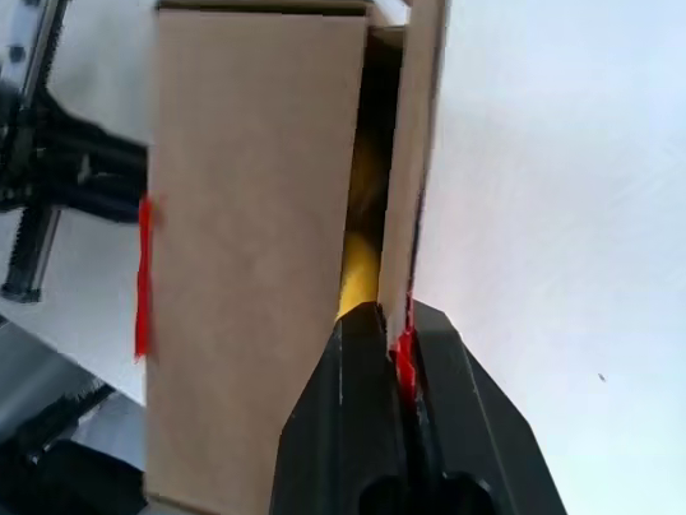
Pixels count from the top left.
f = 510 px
Estimate depth: the point at (648, 367). Answer in millimetres. Digits only.
Answer: 202
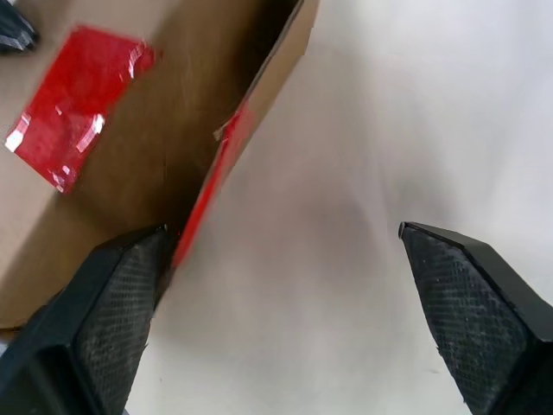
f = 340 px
Estimate depth: the point at (455, 378). Answer in millimetres. Digits only.
Answer: 74
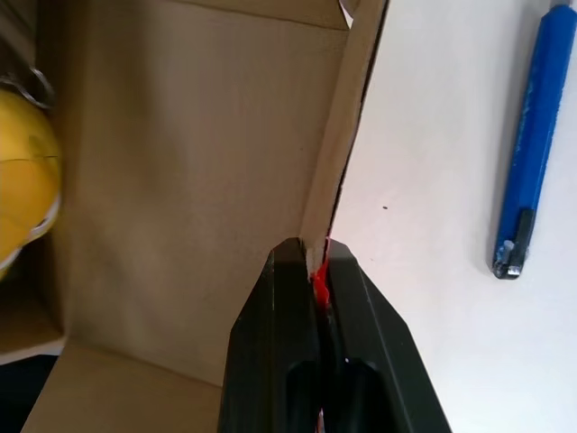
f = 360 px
Estimate depth: the point at (254, 178). Answer in millimetres. Digits only.
Answer: 137
